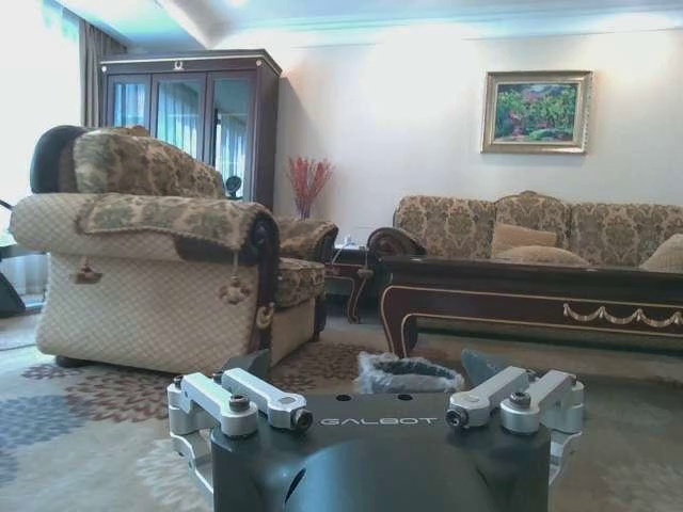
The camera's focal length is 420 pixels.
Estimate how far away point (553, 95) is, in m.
3.292
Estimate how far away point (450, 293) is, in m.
1.445
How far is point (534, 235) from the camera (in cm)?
300.1
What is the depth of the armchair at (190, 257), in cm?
159.1
